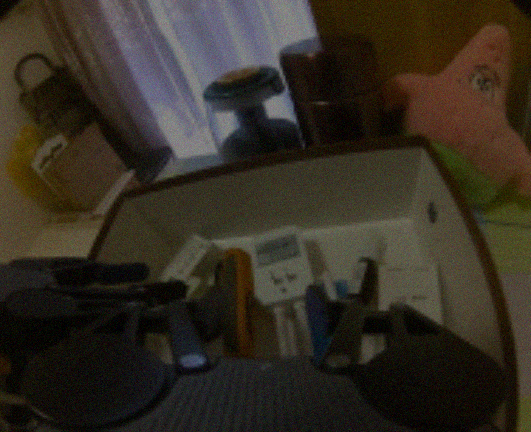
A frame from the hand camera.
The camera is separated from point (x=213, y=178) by 24.4 cm.
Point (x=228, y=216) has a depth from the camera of 28.9 cm.
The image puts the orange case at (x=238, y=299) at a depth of 21.6 cm.
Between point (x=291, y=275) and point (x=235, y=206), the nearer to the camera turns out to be point (x=291, y=275).
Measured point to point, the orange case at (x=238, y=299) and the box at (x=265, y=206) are 10.7 cm apart.
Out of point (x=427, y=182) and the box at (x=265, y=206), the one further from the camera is the box at (x=265, y=206).
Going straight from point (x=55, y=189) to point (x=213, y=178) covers 158.1 cm.
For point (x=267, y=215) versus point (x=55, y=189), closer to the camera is point (x=267, y=215).
